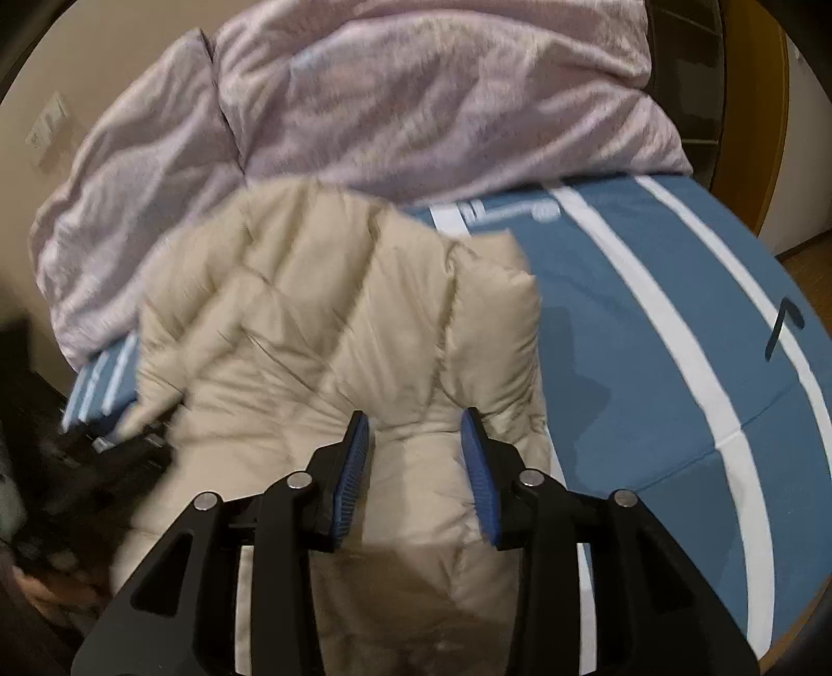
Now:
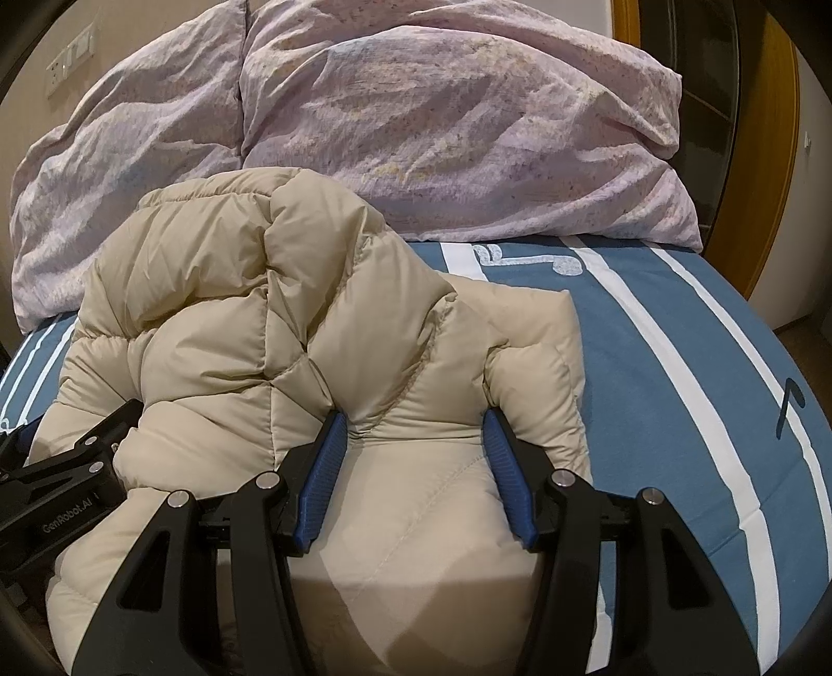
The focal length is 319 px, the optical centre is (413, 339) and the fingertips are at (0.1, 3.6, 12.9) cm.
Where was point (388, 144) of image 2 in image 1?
[364, 134]
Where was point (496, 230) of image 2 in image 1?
[477, 188]
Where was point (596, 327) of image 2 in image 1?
[570, 264]
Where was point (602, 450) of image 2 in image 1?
[577, 379]
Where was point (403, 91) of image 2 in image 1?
[364, 86]
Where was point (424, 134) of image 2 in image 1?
[393, 119]
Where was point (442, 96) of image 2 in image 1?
[400, 82]
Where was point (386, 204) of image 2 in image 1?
[376, 185]
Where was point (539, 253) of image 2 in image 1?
[519, 201]
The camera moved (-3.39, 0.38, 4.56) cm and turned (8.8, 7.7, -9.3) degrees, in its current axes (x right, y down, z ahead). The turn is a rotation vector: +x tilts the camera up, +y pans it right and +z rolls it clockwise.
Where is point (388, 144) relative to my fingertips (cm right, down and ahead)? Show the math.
In image 1: (364, 134)
Lens distortion: too large to triangulate
Depth ≈ 24.8 cm
Right of the camera ≈ -2.2 cm
Down from the camera ≈ -17.5 cm
From the fingertips = (right, down, depth) − fingertips = (-2.2, -17.5, 24.8) − (0.1, 3.6, 12.9) = (-2.3, -21.1, 11.9) cm
Between the fingers? no
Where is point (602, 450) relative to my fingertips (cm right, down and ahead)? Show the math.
In image 1: (577, 379)
Lens distortion: too large to triangulate
Depth ≈ 13.8 cm
Right of the camera ≈ 9.9 cm
Down from the camera ≈ 5.8 cm
From the fingertips = (right, down, depth) − fingertips = (9.9, 5.8, 13.8) − (0.1, 3.6, 12.9) = (9.8, 2.2, 0.9) cm
Between the fingers? no
